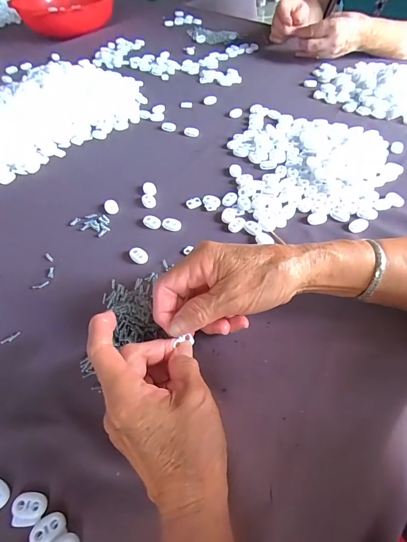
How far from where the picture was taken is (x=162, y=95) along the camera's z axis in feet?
2.01

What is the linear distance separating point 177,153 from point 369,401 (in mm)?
403

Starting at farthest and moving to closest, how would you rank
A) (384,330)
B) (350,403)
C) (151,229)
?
(151,229) > (384,330) > (350,403)

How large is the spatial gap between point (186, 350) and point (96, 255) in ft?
0.57

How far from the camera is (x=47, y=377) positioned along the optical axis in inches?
11.07

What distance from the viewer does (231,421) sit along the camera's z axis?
0.25 metres

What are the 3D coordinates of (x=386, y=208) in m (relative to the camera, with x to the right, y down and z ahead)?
(0.223, -0.075, 0.398)

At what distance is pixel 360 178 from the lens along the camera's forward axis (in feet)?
1.42

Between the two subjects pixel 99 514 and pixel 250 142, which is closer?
pixel 99 514

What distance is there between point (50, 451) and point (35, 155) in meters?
0.41

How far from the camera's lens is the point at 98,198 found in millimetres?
434

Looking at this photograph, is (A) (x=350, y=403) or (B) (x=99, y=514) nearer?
(B) (x=99, y=514)

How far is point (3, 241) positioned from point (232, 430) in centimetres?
32.9

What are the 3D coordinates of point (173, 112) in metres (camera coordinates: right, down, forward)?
(-0.048, -0.261, 0.569)

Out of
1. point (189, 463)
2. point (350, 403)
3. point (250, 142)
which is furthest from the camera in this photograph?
point (250, 142)

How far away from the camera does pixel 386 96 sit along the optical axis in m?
0.56

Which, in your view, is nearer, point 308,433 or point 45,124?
point 308,433

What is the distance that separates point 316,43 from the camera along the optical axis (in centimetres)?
63.4

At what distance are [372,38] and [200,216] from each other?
0.56 metres

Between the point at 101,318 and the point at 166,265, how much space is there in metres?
0.13

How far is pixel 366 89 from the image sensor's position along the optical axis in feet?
1.86

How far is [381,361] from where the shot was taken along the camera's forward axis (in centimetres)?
28.1

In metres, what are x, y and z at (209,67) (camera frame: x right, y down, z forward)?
(0.014, -0.400, 0.683)
